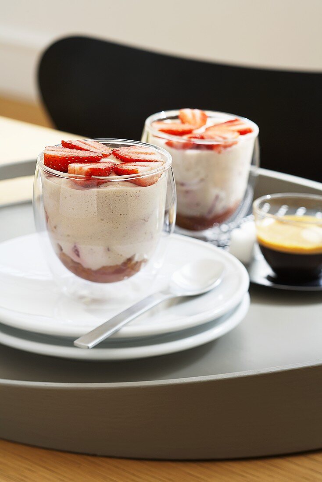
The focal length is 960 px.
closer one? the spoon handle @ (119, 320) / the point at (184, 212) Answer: The spoon handle @ (119, 320)
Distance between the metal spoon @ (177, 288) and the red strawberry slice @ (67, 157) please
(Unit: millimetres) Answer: ~119 millimetres
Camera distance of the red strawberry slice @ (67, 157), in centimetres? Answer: ~64.9 centimetres
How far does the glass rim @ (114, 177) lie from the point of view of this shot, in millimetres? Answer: ~634 millimetres
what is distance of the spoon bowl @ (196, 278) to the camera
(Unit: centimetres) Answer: ~68.6 centimetres
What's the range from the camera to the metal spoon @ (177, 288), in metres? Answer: ~0.674 metres
